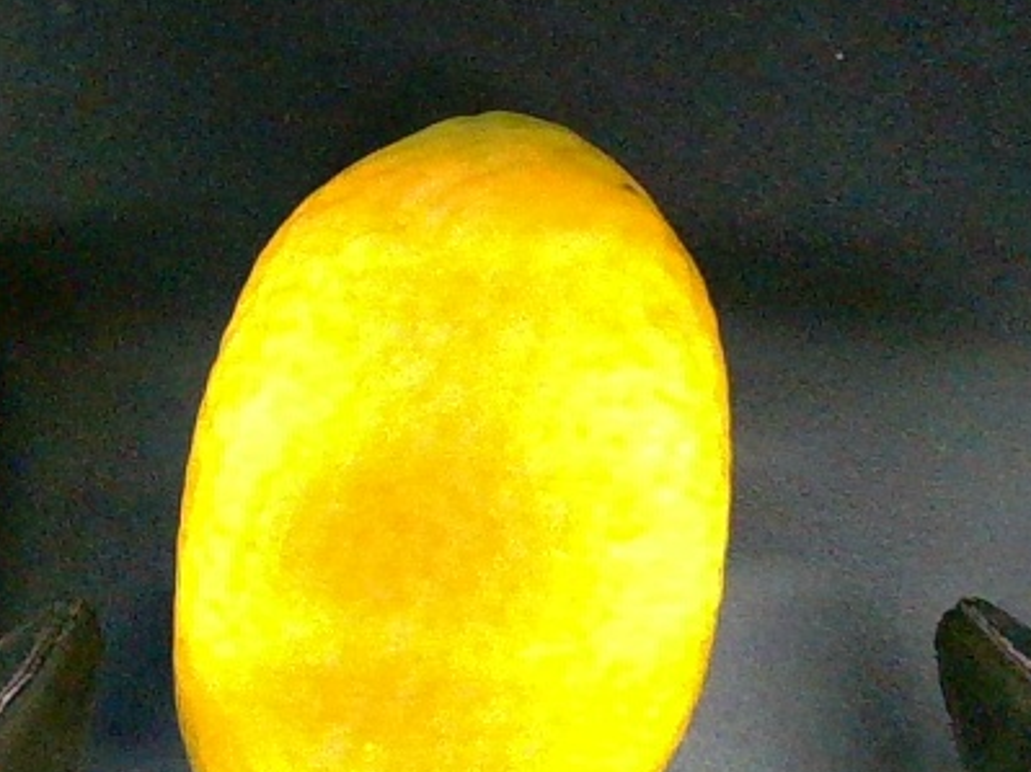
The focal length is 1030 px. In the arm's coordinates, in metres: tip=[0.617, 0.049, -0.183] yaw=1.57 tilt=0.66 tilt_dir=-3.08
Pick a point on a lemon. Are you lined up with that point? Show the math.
Lemon: at (453, 522)
Where the gripper would land if it went straight down: (507, 635)
Gap right in the picture ≈ -0.005 m
Gap up in the picture ≈ 0.010 m
Picture right, in the arm's axes = (cos(yaw), sin(yaw)) = (cos(1.57), sin(1.57)) = (0.001, 1.000)
Picture up, in the arm's axes = (-sin(yaw), cos(yaw)) = (-1.000, 0.001)
Move = gap right * picture right + gap up * picture up = -0.005 * (0.001, 1.000) + 0.010 * (-1.000, 0.001) = (-0.010, -0.005) m
New position = tip + move = (0.617, 0.049) + (-0.010, -0.005) = (0.607, 0.044) m
Length of the move = sqrt((-0.010)^2 + (-0.005)^2) = 0.011 m
Lined up (within 0.02 m)? 0.011 < 0.02, so yes
